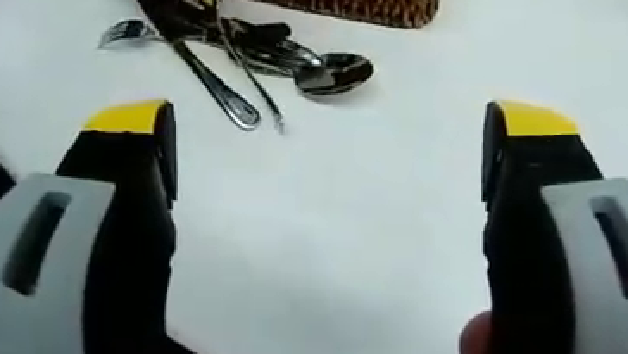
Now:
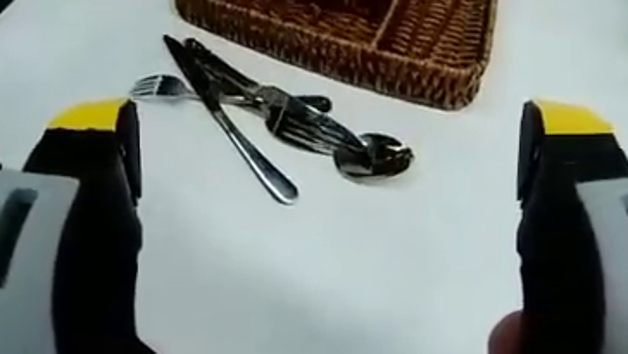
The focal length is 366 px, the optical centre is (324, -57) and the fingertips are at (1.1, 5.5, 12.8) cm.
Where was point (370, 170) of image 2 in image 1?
[330, 84]
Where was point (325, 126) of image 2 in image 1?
[285, 51]
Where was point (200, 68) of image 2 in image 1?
[166, 11]
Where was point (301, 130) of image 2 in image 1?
[261, 55]
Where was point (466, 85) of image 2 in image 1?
out of view
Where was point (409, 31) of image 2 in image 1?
out of view
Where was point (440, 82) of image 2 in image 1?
out of view
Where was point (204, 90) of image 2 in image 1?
[168, 31]
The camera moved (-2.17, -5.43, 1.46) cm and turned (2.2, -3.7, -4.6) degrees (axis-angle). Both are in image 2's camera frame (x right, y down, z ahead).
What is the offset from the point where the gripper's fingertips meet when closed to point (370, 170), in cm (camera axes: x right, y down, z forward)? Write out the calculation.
Match in image 1: (330, 84)
Lens distortion: too large to triangulate
Estimated depth ≈ 22.2 cm
Right of the camera ≈ 3.3 cm
Down from the camera ≈ 16.2 cm
Offset = (right, down, depth) - fingertips = (3.3, 16.2, 22.2) - (1.1, 5.5, 12.8) = (2.2, 10.7, 9.4) cm
Between the fingers? no
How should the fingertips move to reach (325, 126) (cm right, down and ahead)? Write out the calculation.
Match in image 1: (285, 51)
Lens distortion: too large to triangulate
Estimated depth ≈ 27.1 cm
Right of the camera ≈ 0.1 cm
Down from the camera ≈ 15.0 cm
Offset = (right, down, depth) - fingertips = (0.1, 15.0, 27.1) - (1.1, 5.5, 12.8) = (-1.0, 9.5, 14.3) cm
Between the fingers? no
